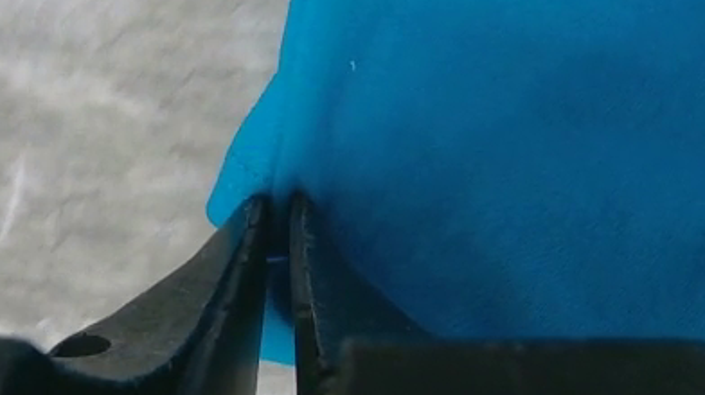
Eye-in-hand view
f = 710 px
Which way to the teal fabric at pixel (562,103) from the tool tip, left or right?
right
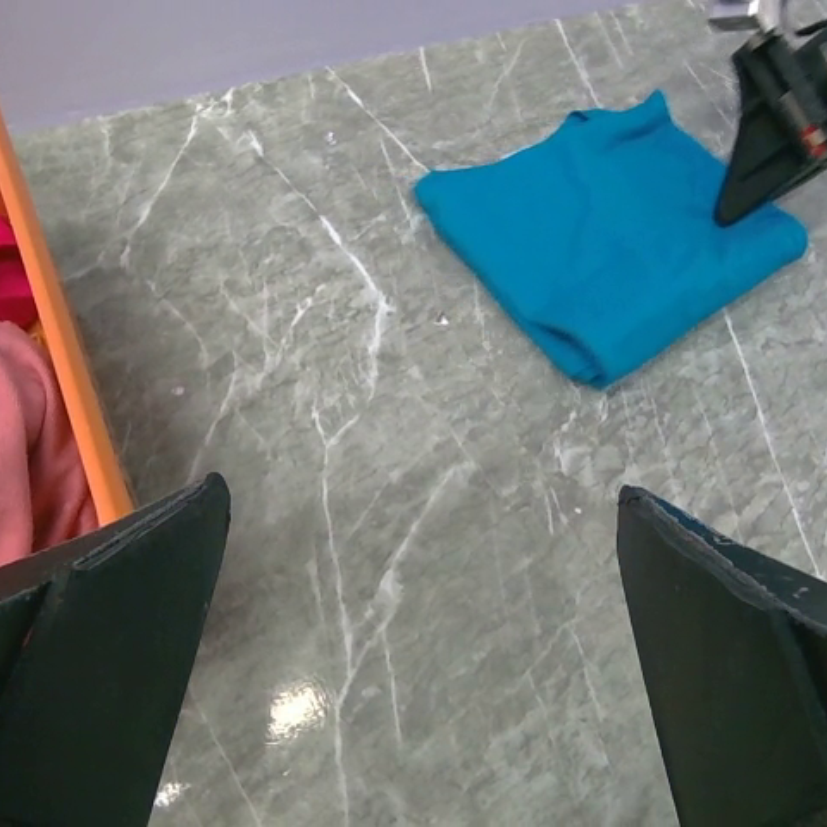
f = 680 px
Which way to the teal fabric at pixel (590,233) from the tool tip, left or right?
right
